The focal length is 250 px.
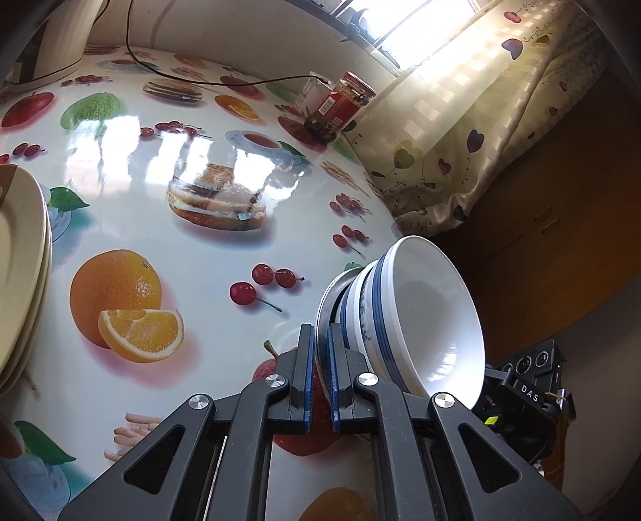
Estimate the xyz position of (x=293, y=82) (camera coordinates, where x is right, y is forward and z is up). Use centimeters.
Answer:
(-6.1, 47.1, 45.1)

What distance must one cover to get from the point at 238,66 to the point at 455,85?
1.617ft

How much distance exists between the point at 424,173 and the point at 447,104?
0.204 meters

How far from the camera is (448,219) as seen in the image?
594 mm

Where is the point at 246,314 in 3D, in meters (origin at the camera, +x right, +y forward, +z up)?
(-0.051, 0.166, -0.032)

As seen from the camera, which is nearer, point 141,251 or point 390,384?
point 390,384

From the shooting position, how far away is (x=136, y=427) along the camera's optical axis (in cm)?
8.4

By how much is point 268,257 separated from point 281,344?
74 millimetres

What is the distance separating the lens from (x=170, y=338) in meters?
0.124

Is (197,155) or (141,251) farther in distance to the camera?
(197,155)

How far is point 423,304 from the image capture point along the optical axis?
179 mm

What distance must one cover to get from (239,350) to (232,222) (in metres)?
0.107

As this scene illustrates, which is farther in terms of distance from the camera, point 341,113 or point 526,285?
point 526,285

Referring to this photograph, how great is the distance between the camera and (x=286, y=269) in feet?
0.690

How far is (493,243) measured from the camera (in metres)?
0.797

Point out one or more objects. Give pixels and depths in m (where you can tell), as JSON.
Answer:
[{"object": "fruit-print table", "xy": [168, 320], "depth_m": 0.128}, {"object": "thin metal dish", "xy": [326, 296]}, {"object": "cream kettle", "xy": [59, 40]}, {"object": "black cable", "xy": [208, 83]}, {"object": "heart-print curtain", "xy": [460, 132], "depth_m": 0.513}, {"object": "red-labelled jar", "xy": [340, 104], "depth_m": 0.343}]

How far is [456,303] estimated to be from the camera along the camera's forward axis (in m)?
0.176

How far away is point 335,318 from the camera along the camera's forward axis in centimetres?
13.6
